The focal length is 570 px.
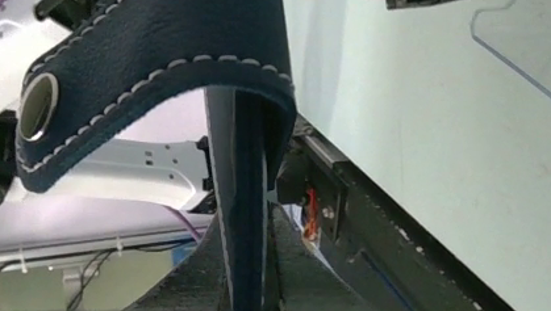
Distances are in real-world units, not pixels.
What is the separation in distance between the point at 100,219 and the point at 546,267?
2.532 feet

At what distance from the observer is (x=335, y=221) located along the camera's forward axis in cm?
61.4

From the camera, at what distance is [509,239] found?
0.375 metres

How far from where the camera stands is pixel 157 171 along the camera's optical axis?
0.560 metres

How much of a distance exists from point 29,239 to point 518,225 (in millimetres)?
811

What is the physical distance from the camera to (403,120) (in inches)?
19.13

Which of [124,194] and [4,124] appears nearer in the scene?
[4,124]

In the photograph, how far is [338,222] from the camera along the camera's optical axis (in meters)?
0.612

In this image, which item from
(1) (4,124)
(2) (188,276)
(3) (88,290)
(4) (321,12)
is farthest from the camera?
(3) (88,290)

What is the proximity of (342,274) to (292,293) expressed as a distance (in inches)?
21.51

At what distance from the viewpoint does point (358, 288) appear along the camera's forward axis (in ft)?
1.905

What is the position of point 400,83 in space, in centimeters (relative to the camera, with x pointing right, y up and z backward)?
(10.6, 6.2, -48.7)

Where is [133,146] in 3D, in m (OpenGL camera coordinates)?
(-0.144, 0.009, -0.568)

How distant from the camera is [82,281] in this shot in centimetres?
98.0

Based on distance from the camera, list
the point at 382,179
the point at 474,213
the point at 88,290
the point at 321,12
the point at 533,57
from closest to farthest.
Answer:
the point at 533,57
the point at 474,213
the point at 382,179
the point at 321,12
the point at 88,290

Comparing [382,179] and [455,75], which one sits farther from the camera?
[382,179]

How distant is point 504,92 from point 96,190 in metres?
0.370

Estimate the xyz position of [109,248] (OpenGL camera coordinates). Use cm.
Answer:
(-28.8, -16.2, -97.5)

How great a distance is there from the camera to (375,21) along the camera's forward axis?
51.7 centimetres

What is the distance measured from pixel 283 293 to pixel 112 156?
489mm

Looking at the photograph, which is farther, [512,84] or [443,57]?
[443,57]

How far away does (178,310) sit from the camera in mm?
78

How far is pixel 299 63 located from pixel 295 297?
63.6 centimetres
